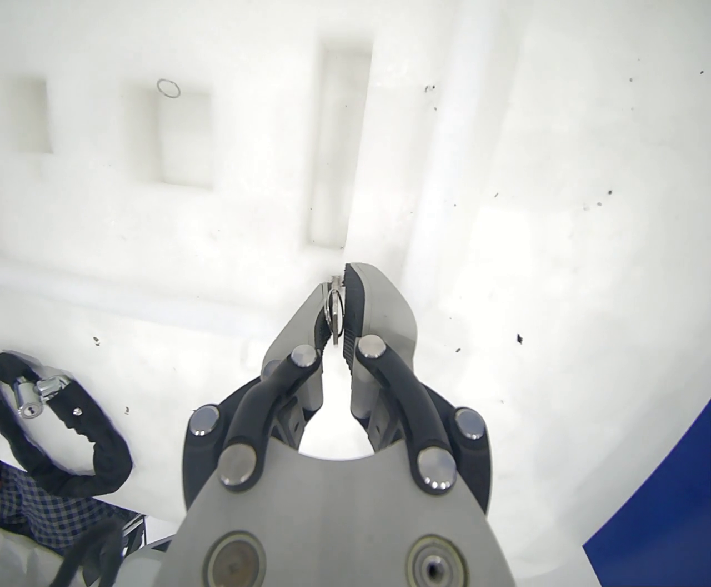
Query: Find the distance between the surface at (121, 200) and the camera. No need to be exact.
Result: 14 centimeters
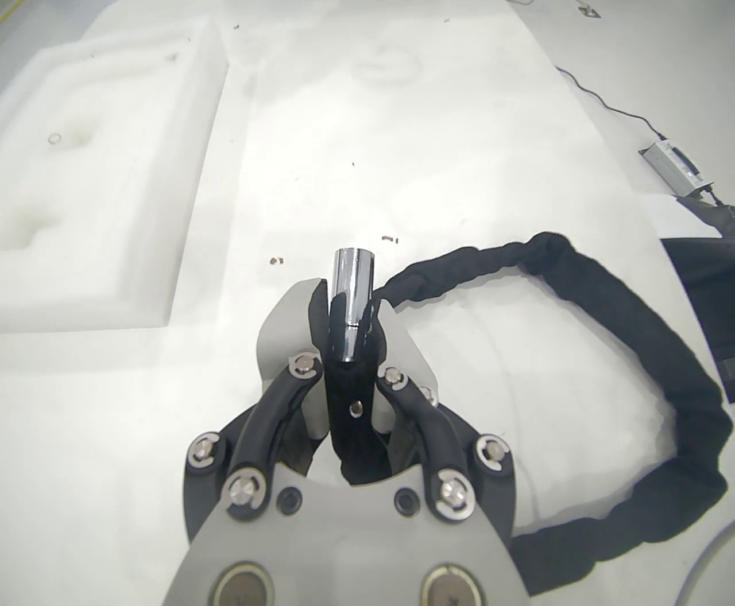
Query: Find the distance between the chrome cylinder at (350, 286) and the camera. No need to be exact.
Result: 13 centimeters
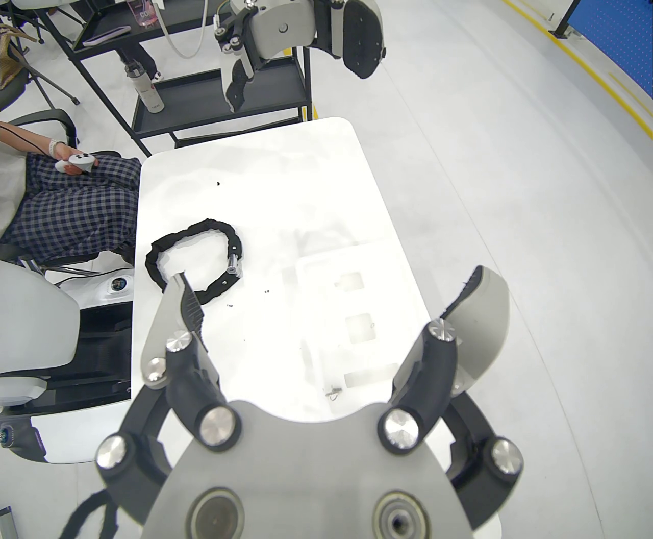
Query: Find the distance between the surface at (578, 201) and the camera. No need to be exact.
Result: 119 centimeters
